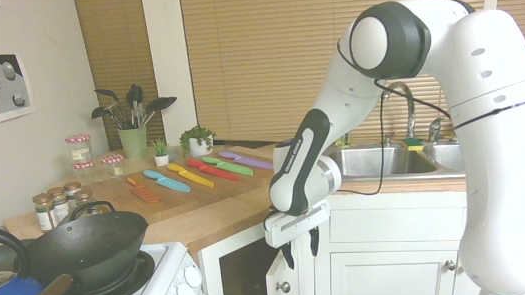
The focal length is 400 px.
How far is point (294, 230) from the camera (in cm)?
103.2
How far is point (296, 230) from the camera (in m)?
1.036
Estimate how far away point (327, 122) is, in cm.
73.0
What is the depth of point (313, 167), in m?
0.792
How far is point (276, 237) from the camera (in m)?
1.003
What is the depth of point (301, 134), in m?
0.766
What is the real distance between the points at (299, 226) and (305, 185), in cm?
23.6
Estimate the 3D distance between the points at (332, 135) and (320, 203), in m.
0.327
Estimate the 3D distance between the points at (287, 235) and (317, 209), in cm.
11.3
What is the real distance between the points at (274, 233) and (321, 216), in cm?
15.7
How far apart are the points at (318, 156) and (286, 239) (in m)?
0.317
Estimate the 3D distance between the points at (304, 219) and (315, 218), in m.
0.039
